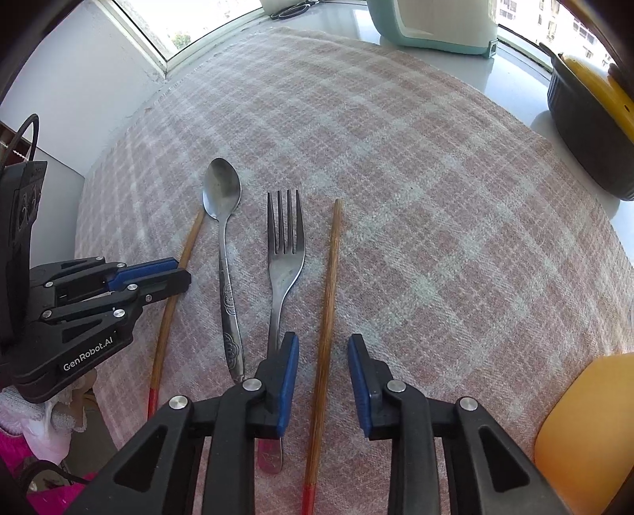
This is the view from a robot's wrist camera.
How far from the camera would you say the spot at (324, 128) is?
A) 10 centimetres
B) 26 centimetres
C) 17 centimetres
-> C)
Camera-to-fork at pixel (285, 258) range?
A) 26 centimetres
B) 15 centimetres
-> B)
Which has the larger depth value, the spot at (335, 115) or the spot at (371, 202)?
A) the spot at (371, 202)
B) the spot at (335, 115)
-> B)
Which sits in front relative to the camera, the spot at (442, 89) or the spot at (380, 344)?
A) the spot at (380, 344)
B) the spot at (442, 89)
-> A)
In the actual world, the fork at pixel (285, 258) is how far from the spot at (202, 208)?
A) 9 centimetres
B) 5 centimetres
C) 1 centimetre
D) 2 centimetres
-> A)
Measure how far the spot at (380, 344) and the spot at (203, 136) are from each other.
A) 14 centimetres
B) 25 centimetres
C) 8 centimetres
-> B)
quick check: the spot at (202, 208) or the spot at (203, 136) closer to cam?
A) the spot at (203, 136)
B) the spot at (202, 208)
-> B)
